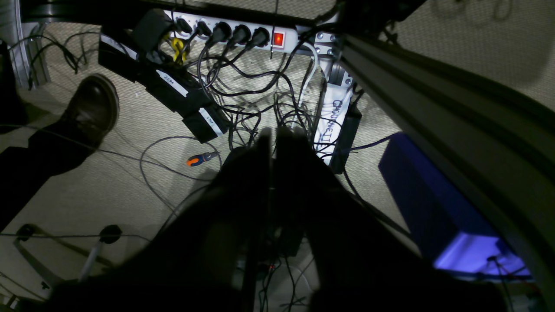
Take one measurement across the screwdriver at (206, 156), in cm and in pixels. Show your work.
Real size ~ 12.6 cm
Edge pixels: (186, 163), (219, 153)
Size in pixels = sqrt((219 - 186)**2 + (163 - 153)**2) = 34 px
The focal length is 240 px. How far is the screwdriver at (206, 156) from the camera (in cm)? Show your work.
Distance from the camera = focal length * real size / size in pixels = 240 * 12.6 / 34 = 88.9 cm
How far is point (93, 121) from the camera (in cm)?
73.3
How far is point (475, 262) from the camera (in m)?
0.151
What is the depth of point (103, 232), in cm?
104.9
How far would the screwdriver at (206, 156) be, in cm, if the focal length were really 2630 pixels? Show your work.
Distance from the camera = focal length * real size / size in pixels = 2630 * 12.6 / 34 = 974.6 cm
